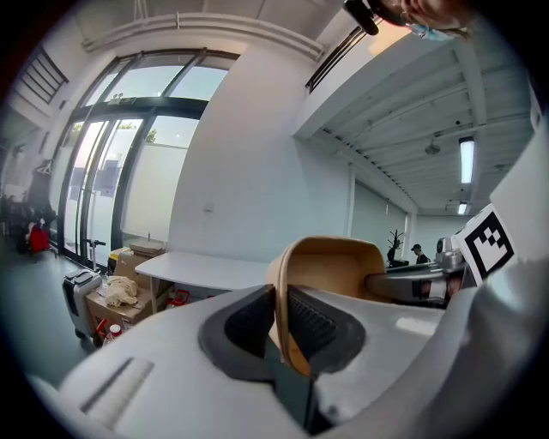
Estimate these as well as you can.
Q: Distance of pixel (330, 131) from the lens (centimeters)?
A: Approximately 159.1 cm.
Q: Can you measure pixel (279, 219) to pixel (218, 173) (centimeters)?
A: Approximately 83.0 cm.
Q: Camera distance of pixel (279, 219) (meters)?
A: Approximately 1.486 m.
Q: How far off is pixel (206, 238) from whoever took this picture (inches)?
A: Approximately 47.3 in.
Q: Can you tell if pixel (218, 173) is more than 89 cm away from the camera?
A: Yes.
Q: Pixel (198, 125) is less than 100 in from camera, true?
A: Yes.
